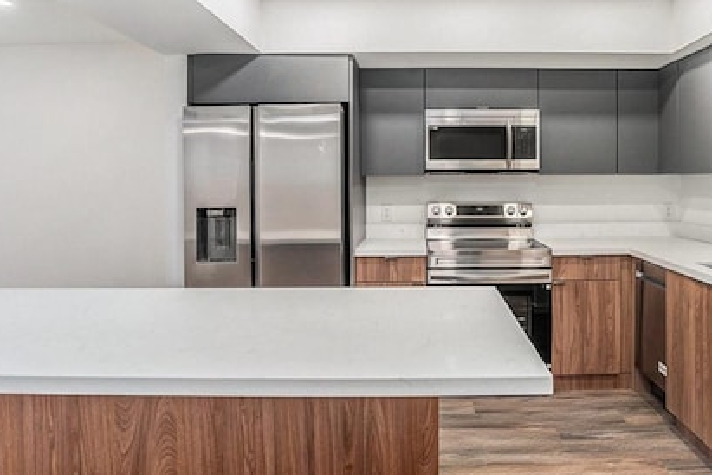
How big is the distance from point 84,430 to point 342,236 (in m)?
1.97

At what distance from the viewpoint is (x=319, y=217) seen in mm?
3328

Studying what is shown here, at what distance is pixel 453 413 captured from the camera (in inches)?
124

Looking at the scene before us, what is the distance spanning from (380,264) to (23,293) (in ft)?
5.86

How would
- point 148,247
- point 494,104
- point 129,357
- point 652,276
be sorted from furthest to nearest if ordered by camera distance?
point 148,247 > point 494,104 > point 652,276 > point 129,357

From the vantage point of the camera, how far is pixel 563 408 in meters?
3.10

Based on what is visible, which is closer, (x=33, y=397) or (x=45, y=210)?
(x=33, y=397)

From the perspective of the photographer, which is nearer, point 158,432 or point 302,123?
point 158,432

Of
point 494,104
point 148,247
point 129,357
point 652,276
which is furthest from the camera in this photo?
point 148,247

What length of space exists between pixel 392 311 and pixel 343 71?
201 cm

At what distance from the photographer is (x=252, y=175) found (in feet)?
11.0

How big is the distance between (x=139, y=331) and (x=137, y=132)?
3.23 m

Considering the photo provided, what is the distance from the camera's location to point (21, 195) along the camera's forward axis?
15.5ft

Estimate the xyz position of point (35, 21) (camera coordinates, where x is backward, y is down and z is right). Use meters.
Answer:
(-3.90, -1.48, -2.15)

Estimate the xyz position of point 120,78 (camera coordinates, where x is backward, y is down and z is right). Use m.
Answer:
(-4.44, -1.26, -1.81)

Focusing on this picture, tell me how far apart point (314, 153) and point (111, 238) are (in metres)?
2.15

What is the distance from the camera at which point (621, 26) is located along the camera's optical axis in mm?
3044

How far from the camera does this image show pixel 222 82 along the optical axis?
3.38 metres

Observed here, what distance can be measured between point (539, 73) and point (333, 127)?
1.44m

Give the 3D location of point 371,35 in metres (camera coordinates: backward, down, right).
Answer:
(-3.18, -1.22, 0.10)

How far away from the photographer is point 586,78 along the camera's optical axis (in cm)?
341

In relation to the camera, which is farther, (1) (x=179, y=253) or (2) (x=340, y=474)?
(1) (x=179, y=253)

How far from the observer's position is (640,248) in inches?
122
